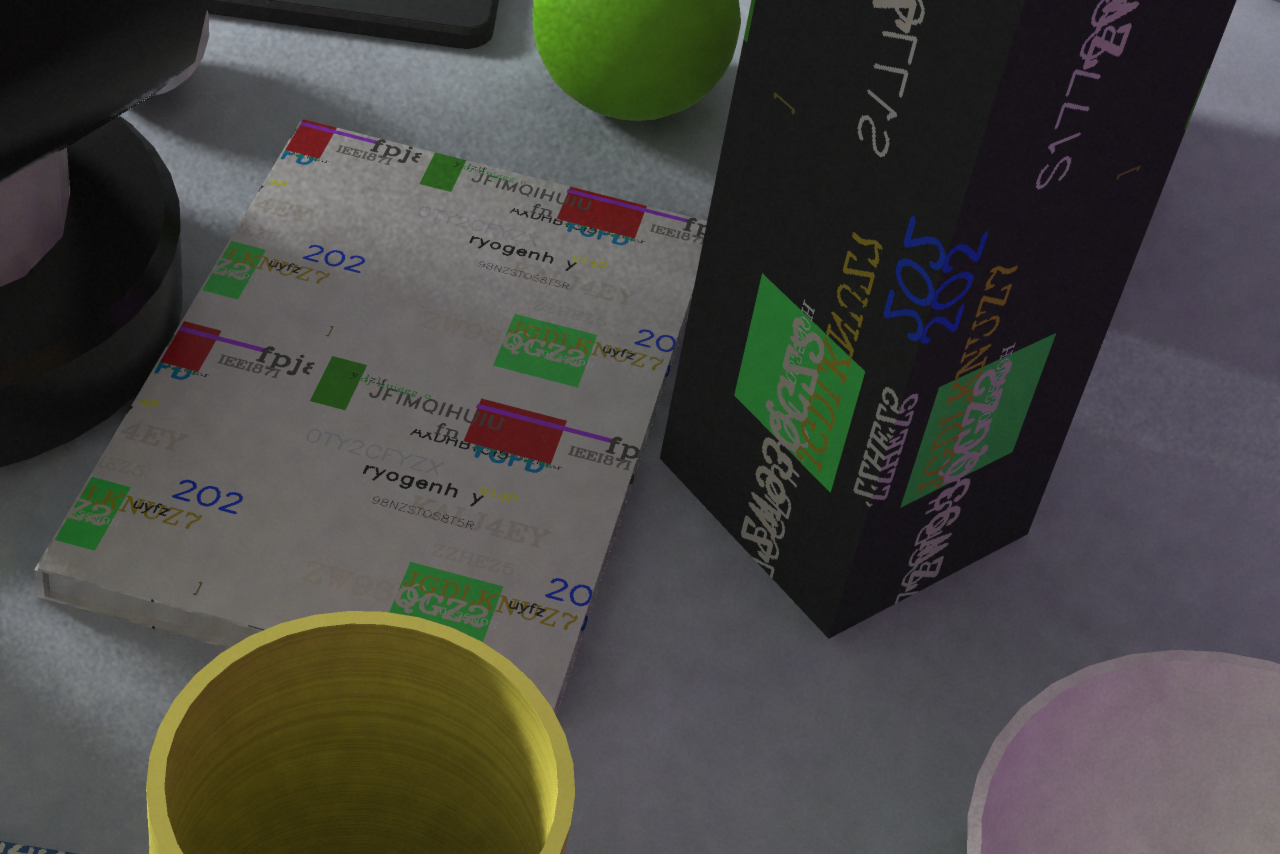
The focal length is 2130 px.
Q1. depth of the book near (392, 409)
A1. 55.5cm

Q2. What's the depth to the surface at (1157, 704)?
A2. 49.4cm

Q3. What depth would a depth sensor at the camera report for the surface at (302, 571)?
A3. 51.3cm

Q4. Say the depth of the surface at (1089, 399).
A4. 61.0cm

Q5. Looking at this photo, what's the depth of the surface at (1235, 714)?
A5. 49.7cm

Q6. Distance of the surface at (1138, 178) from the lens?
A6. 47.4cm

